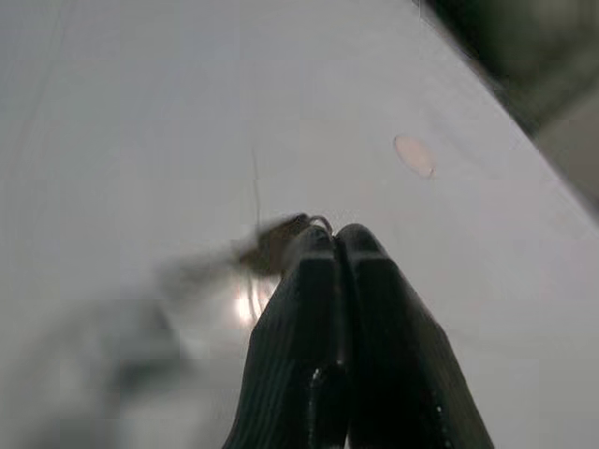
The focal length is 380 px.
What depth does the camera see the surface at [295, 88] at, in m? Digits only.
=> 0.281
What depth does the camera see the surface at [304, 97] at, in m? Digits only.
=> 0.281
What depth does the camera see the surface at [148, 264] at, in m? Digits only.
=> 0.155
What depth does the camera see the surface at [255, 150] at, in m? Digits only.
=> 0.223
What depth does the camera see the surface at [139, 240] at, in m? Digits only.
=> 0.158
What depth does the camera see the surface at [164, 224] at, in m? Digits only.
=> 0.167
